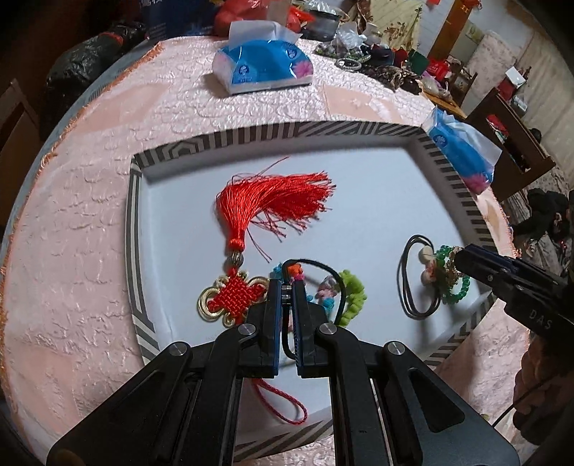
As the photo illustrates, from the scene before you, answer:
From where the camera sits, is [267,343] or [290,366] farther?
[290,366]

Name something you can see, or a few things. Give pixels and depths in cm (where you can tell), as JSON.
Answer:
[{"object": "red Chinese knot tassel", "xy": [272, 204], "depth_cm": 17.9}, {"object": "black hair tie", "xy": [412, 286]}, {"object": "white tray", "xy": [455, 190], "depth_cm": 20.6}, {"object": "pink cloth", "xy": [89, 215]}]

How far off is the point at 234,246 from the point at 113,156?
187mm

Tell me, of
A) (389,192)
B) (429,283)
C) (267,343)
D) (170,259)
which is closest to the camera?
(267,343)

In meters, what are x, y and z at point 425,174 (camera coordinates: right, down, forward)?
(0.183, -0.078, 0.236)

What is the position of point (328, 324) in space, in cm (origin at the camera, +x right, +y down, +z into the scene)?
(1.7, 3.4, 7.9)

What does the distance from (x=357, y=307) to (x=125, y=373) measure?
0.184 metres

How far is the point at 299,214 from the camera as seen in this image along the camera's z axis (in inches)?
7.10

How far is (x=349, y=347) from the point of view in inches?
2.57

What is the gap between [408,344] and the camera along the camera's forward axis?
14.7 centimetres

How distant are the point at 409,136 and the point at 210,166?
24.9cm

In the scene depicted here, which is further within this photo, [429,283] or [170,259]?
[429,283]

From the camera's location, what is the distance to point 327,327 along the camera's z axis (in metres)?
0.078

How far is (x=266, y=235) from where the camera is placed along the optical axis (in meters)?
0.169

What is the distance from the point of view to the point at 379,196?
0.670 ft

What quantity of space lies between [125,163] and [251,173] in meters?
0.140

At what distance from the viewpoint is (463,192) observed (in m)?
0.197

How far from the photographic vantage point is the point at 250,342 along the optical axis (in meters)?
0.073
